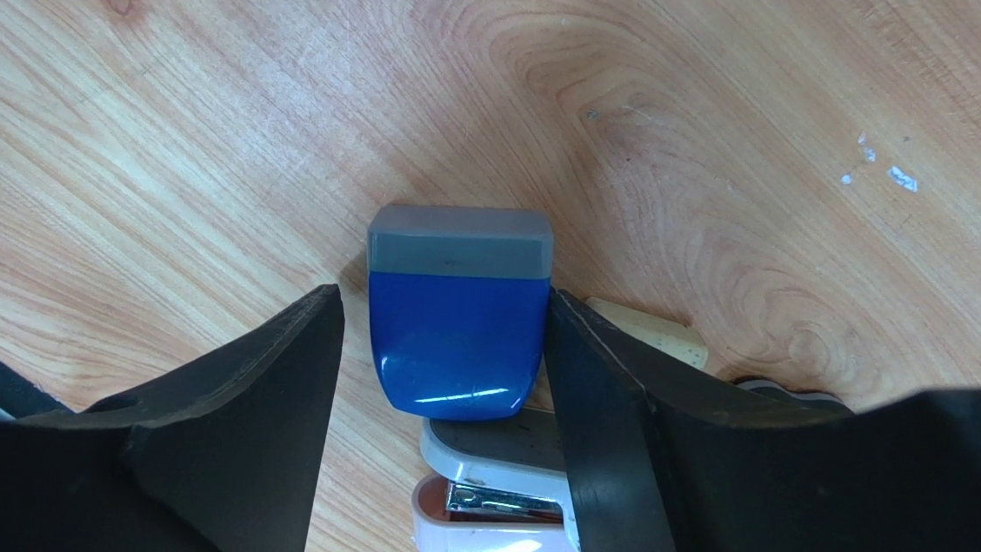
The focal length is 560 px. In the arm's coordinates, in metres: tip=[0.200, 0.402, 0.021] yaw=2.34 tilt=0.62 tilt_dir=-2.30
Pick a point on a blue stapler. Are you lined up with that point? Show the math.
Blue stapler: at (460, 266)
Going straight down, the gripper lands at: (444, 301)
Error right in the picture: about 0.005 m
Error up in the picture: about 0.015 m
Picture right, in the arm's axes = (cos(yaw), sin(yaw)) = (cos(2.34), sin(2.34)) = (-0.696, 0.718)
Picture up, in the arm's axes = (-sin(yaw), cos(yaw)) = (-0.718, -0.696)
Move = error right * picture right + error up * picture up = 0.005 * (-0.696, 0.718) + 0.015 * (-0.718, -0.696) = (-0.014, -0.007) m
New position = tip + move = (0.200, 0.402) + (-0.014, -0.007) = (0.186, 0.395) m
Distance to move = sqrt((-0.014)^2 + (-0.007)^2) = 0.016 m
Lined up (within 0.02 m)? 0.016 < 0.02, so yes
